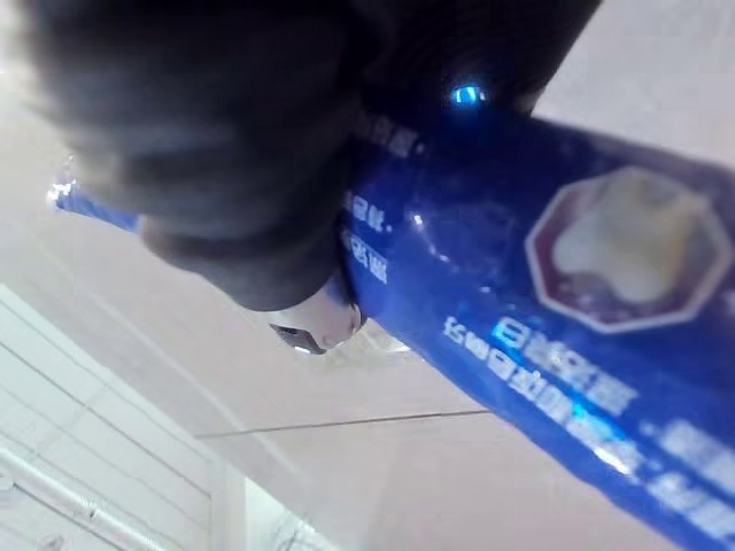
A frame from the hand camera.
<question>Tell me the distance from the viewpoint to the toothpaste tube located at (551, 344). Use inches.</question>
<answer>2</answer>
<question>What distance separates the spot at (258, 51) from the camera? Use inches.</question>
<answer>2</answer>
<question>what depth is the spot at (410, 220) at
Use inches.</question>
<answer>3</answer>
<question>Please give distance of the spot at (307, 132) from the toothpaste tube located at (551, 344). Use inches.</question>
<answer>2</answer>
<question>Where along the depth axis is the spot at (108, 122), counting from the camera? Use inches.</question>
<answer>2</answer>
